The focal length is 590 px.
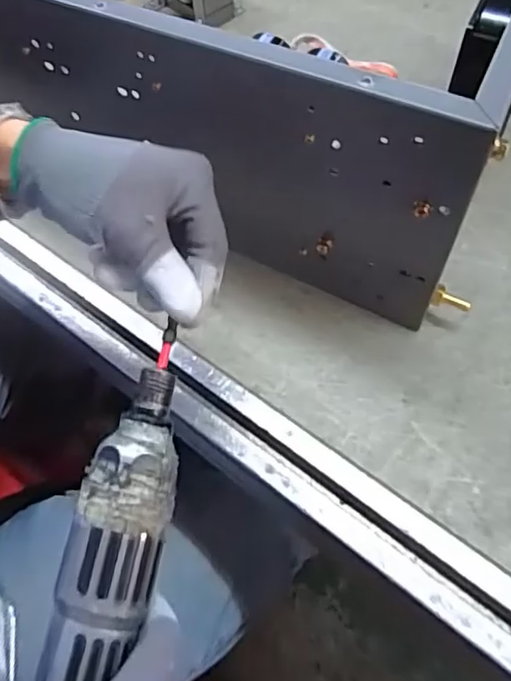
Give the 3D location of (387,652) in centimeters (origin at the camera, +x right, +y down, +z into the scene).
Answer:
(19.0, 43.3, 104.7)

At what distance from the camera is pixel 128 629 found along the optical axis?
0.279 metres

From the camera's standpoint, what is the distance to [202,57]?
29.2 centimetres

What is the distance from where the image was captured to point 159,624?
11.19 inches

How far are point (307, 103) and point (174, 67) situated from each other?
87 millimetres

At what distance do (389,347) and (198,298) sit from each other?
0.182m

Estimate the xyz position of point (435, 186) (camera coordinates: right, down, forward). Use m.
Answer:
(0.094, -0.083, 0.303)

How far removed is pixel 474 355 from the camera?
42.7 cm

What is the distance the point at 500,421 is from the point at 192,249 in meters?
0.234

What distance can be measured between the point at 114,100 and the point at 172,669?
0.304 meters

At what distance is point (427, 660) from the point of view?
103.6 centimetres

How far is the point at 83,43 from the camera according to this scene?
33.1 cm

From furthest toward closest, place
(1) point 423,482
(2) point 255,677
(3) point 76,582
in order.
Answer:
(2) point 255,677
(1) point 423,482
(3) point 76,582

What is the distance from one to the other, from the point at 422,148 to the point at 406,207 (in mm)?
45

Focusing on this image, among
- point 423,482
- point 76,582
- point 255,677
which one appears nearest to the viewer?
point 76,582

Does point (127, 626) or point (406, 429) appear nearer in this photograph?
point (127, 626)

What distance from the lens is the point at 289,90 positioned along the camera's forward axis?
0.285 meters

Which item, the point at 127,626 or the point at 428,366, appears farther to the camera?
the point at 428,366

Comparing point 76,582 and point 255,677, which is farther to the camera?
point 255,677

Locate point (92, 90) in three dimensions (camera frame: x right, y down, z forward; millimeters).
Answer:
(-112, -172, 369)

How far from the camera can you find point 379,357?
429 mm

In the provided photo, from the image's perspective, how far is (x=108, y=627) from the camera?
272mm

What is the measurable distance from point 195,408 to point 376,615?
2.491ft
